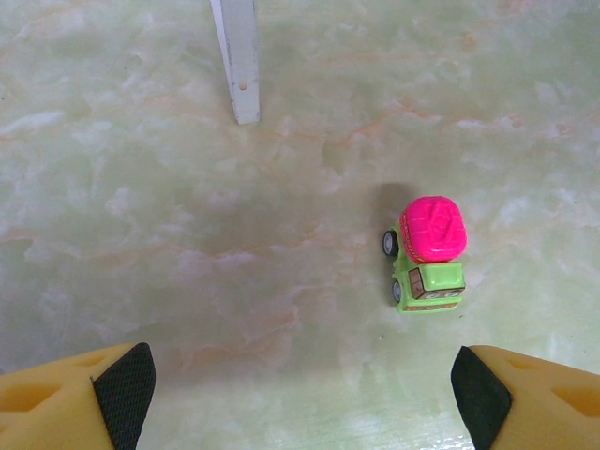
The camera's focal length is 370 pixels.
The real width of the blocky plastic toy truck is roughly 3.4 cm.
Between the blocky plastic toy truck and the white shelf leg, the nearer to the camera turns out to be the white shelf leg.
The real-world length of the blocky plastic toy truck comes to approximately 5.4 cm.
